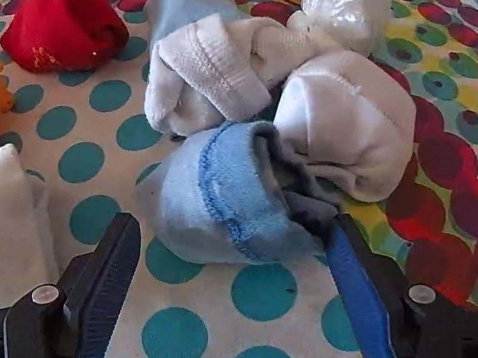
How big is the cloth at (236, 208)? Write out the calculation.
Physical size ≈ 4.9 cm
Opposite edges: (186, 140), (275, 261)
Size in the image = √((275 − 186)² + (261 − 140)²) = 150 px
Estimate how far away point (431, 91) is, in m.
0.20
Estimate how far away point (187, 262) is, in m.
0.14
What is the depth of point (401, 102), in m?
0.14
